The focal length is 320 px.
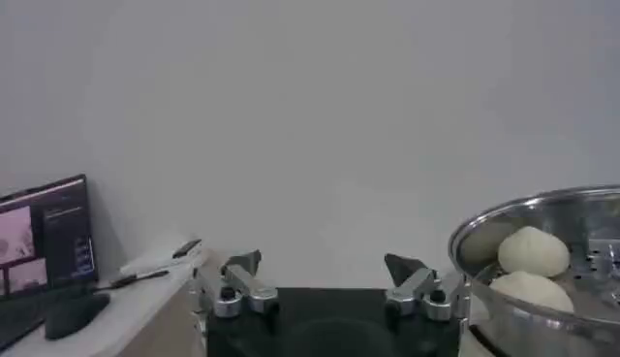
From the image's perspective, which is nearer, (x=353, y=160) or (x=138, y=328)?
(x=138, y=328)

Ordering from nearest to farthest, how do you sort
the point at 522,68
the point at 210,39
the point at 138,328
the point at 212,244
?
the point at 138,328 < the point at 522,68 < the point at 210,39 < the point at 212,244

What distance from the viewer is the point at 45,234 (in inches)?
29.66

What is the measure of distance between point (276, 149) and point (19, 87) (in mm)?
637

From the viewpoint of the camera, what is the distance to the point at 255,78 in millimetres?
678

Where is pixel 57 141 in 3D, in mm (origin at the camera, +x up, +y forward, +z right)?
(100, 761, -608)

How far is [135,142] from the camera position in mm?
738

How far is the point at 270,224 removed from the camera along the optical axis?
724 mm

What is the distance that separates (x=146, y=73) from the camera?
0.71 meters

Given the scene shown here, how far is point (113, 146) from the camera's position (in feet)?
2.45

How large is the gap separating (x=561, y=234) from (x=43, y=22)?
1.08 m

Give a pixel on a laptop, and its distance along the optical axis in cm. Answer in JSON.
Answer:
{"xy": [44, 243], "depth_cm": 75.1}

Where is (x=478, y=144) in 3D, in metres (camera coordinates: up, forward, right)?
(0.077, 0.635, 0.333)

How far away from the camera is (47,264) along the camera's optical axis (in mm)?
742

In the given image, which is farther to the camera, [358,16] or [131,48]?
[131,48]

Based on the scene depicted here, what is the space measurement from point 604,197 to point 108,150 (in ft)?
3.02

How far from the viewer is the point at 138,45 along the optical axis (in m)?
0.70

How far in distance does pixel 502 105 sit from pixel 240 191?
22.25 inches
